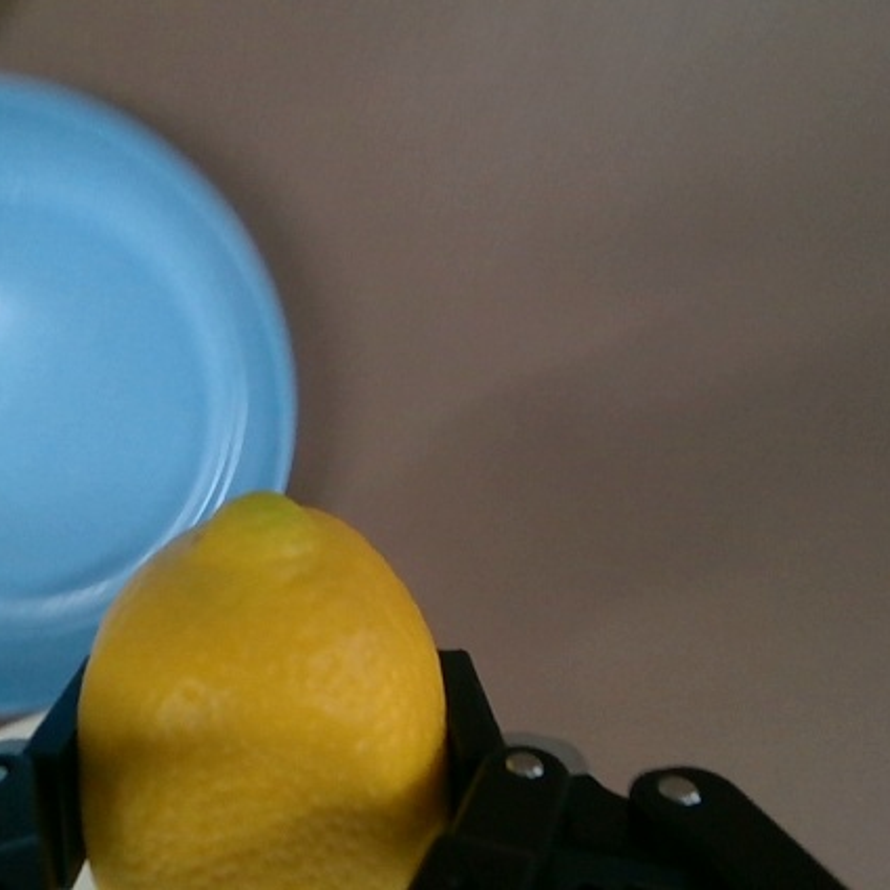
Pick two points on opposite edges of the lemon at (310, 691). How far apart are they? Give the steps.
Actual size ≈ 5.3 cm
Opposite edges: (82, 691), (441, 691)
Size in the image = 441 − 82 = 359 px
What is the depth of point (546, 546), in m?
0.281
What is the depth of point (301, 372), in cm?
27.0
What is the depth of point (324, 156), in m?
0.262
